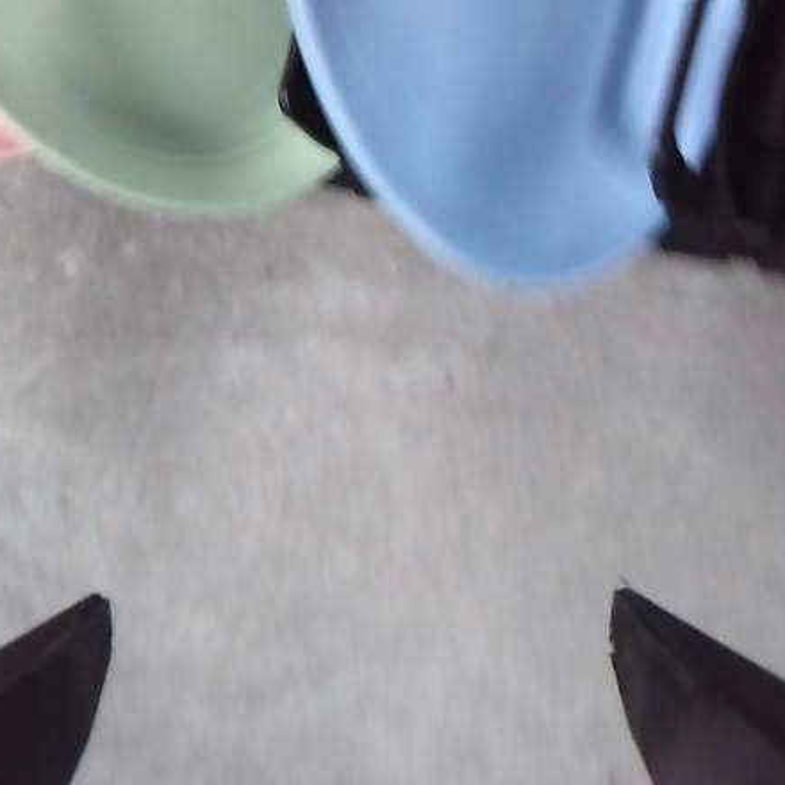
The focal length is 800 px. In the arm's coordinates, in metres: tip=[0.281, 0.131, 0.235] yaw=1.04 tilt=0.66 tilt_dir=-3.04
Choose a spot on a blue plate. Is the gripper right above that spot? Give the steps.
Blue plate: at (489, 123)
Spot straight below the gripper: (584, 576)
Gap right in the image ≈ -0.010 m
Gap up in the image ≈ 0.141 m
Image right, in the arm's axes = (cos(yaw), sin(yaw)) = (cos(1.04), sin(1.04)) = (0.506, 0.862)
Image up, in the arm's axes = (-sin(yaw), cos(yaw)) = (-0.862, 0.506)
Move = gap right × image right + gap up × image up = -0.010 × (0.506, 0.862) + 0.141 × (-0.862, 0.506) = (-0.127, 0.063) m
New position = tip + move = (0.281, 0.131) + (-0.127, 0.063) = (0.154, 0.194) m
Length of the move = √((-0.127)² + 0.063²) = 0.142 m
Lined up (within 0.02 m)? 0.142 ≥ 0.02, so no
